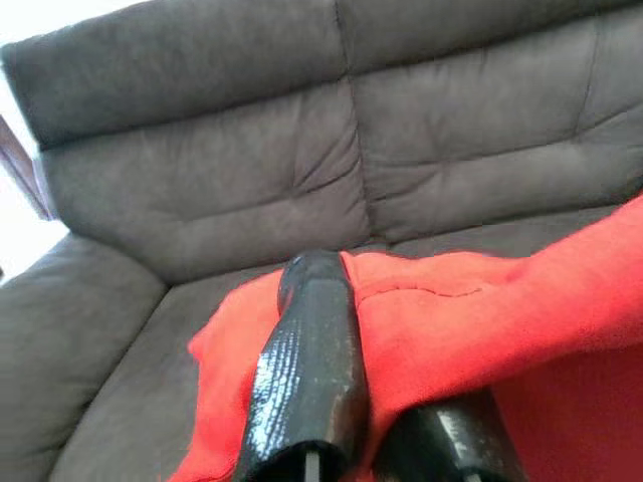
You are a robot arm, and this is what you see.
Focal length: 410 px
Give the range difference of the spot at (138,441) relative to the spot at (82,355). Roughly -12.2 centimeters
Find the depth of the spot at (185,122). Roughly 79.3 centimeters
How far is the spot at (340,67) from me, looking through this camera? Roughly 75.9 centimeters
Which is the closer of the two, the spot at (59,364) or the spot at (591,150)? The spot at (59,364)
